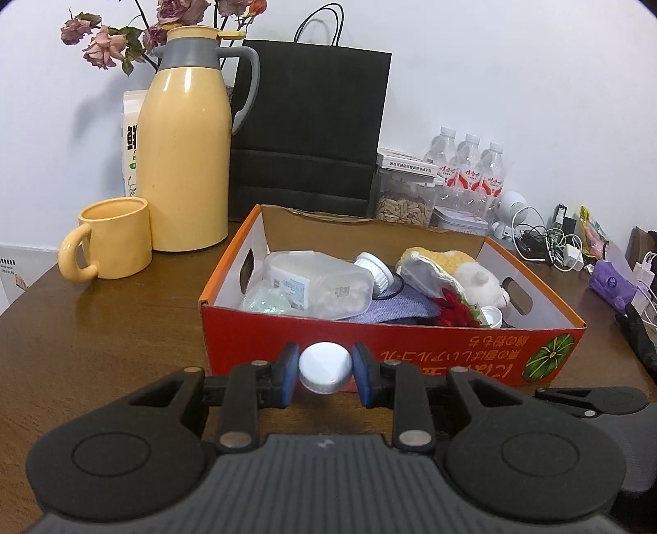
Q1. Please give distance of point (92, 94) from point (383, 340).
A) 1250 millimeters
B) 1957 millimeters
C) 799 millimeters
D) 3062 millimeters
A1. C) 799 millimeters

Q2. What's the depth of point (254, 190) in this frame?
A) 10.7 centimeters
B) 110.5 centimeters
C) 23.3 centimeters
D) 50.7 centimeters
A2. D) 50.7 centimeters

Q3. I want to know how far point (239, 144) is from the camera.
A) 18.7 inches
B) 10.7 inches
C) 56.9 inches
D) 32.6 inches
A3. A) 18.7 inches

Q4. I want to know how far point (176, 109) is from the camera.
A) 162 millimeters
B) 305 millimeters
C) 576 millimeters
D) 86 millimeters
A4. B) 305 millimeters

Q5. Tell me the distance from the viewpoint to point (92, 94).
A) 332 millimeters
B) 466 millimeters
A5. B) 466 millimeters

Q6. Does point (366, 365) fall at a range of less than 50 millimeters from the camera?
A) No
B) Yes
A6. A) No

